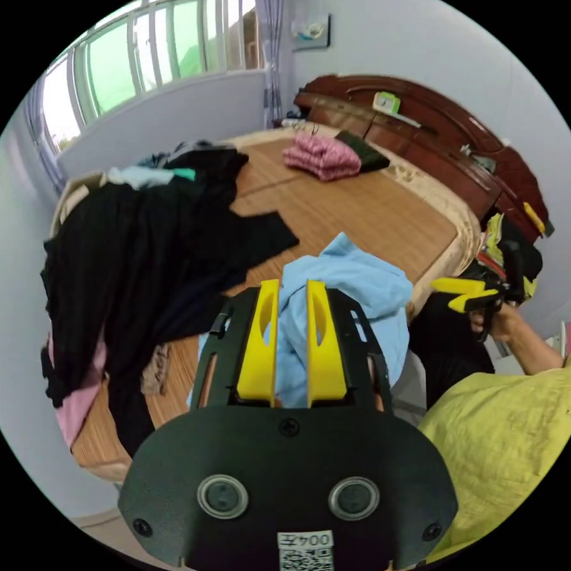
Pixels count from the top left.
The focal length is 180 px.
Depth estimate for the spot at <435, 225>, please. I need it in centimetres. The spot at <435, 225> sits 63.3 centimetres from the camera.
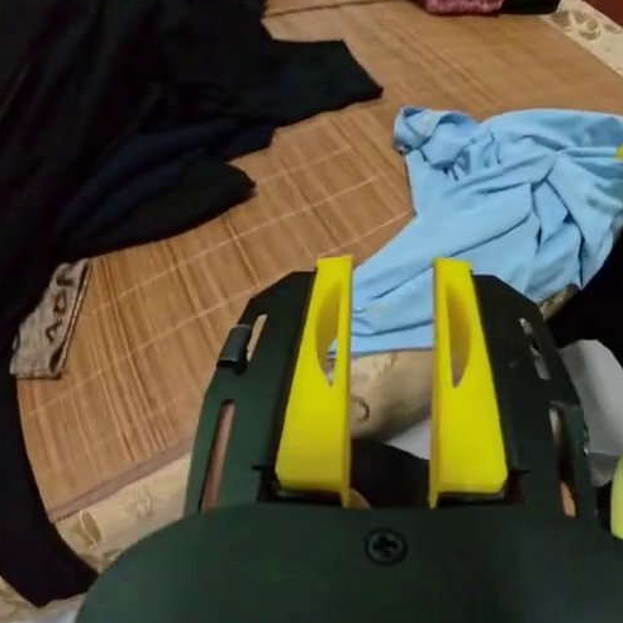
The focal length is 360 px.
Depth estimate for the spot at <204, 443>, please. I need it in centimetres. The spot at <204, 443> sits 7.5 centimetres from the camera.
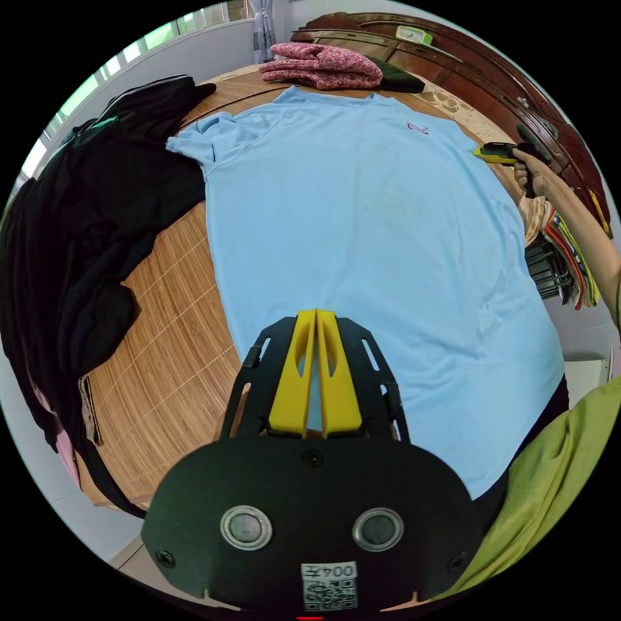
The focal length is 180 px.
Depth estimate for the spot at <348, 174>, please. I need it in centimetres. The spot at <348, 174> sits 19.8 centimetres from the camera.
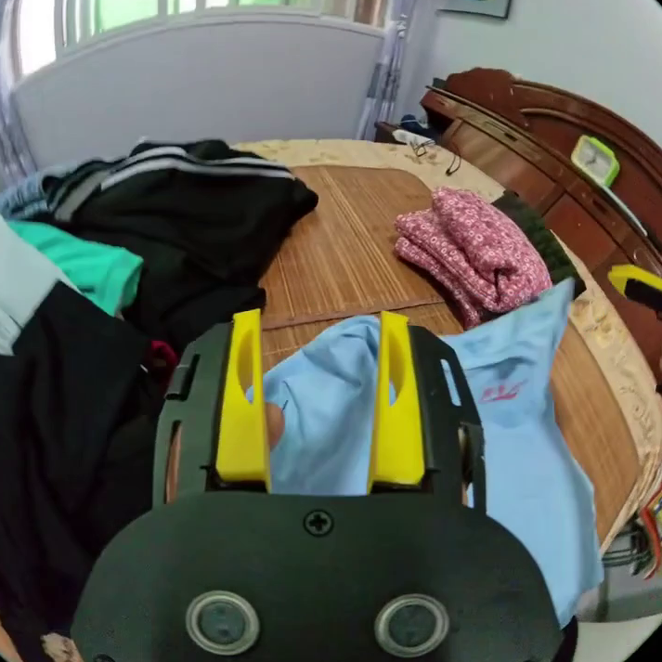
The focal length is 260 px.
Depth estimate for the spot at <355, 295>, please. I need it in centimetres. The spot at <355, 295> sits 46.3 centimetres from the camera.
